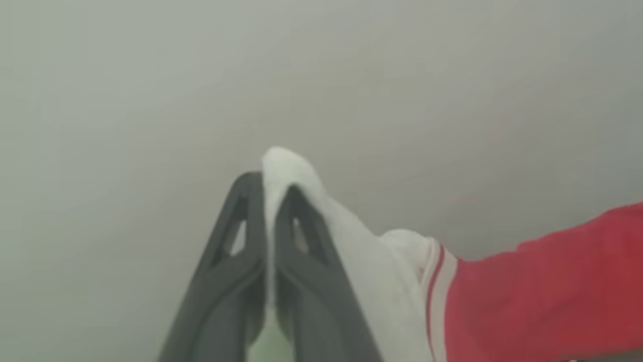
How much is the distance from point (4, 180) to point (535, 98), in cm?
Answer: 40.0 cm
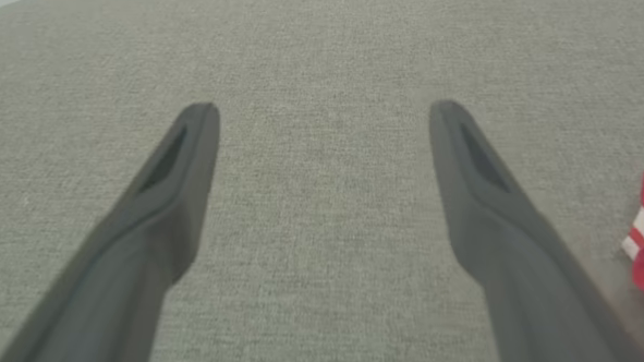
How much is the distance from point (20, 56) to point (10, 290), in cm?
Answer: 21.2 cm
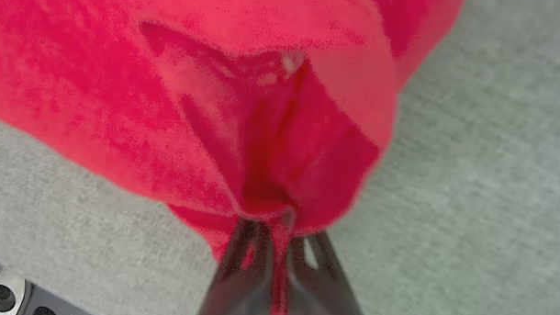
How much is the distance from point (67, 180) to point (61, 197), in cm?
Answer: 0.6 cm
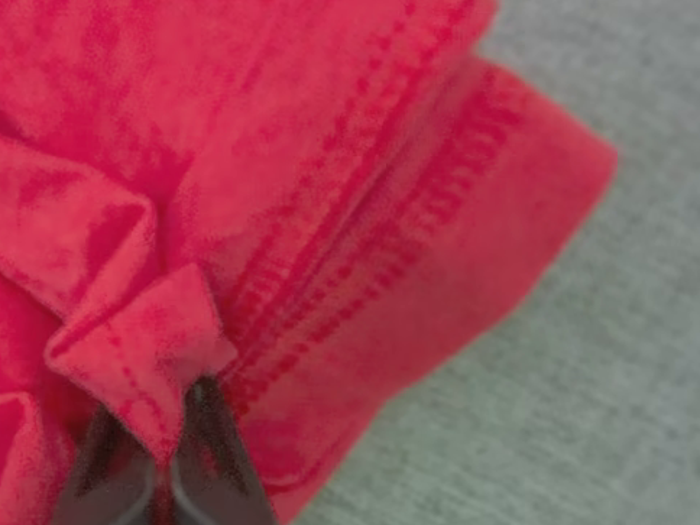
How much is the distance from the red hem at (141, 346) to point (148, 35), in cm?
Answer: 4.0 cm
